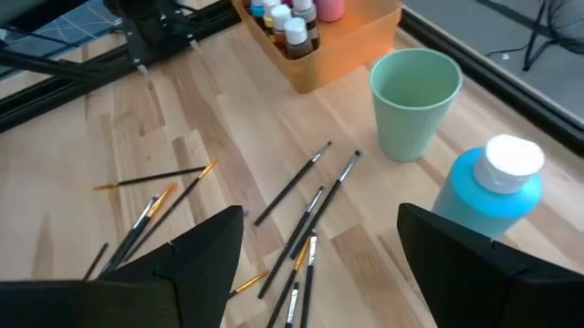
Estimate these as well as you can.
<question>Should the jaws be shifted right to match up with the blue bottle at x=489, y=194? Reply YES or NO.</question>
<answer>YES</answer>
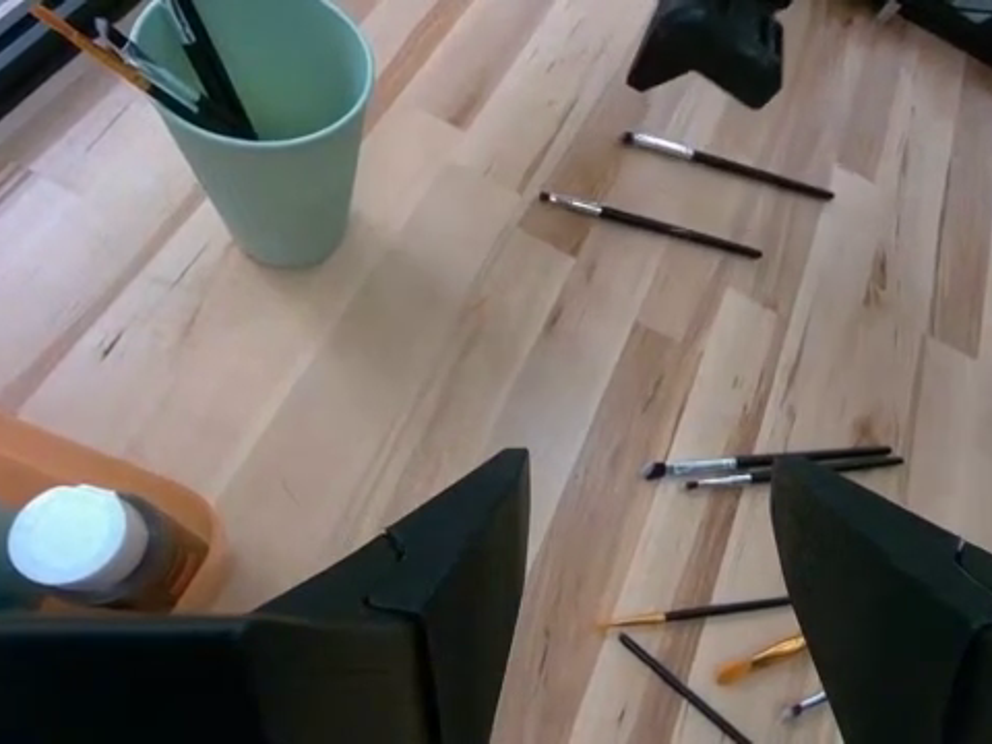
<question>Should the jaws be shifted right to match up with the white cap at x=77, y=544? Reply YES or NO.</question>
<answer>NO</answer>
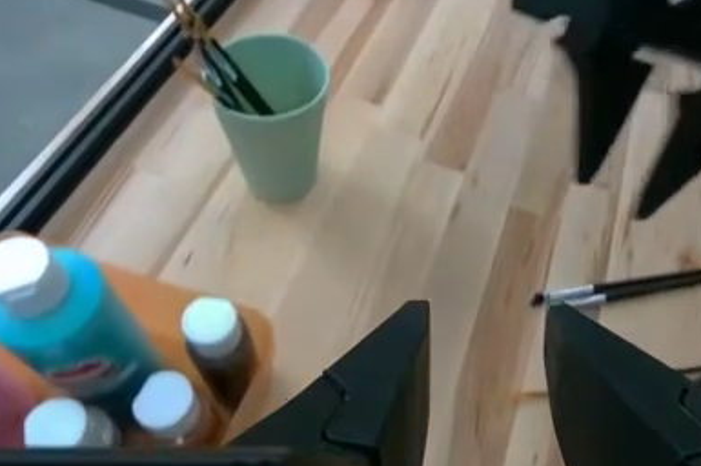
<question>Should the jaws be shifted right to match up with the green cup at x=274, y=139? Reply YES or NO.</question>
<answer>NO</answer>
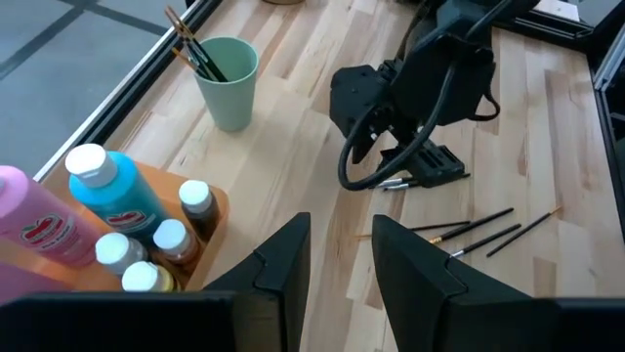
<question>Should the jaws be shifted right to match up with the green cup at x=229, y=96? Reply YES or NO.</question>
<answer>NO</answer>
